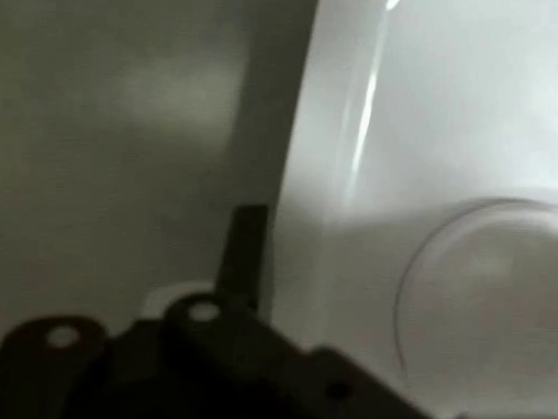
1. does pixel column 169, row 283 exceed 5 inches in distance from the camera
Yes.
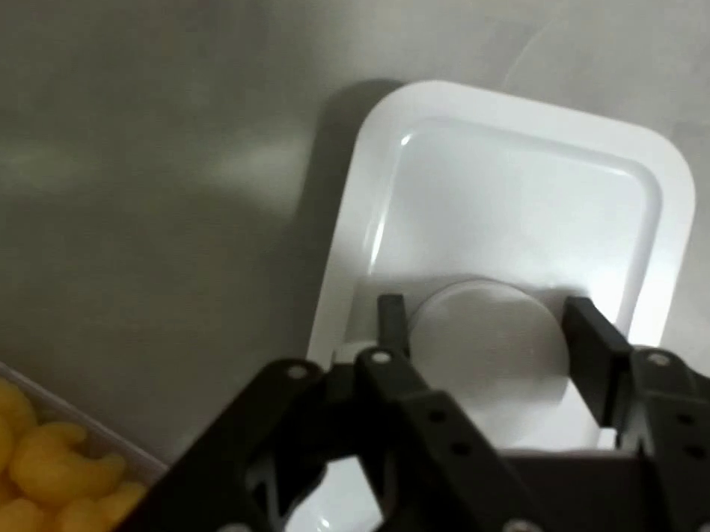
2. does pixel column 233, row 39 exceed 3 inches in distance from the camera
Yes.
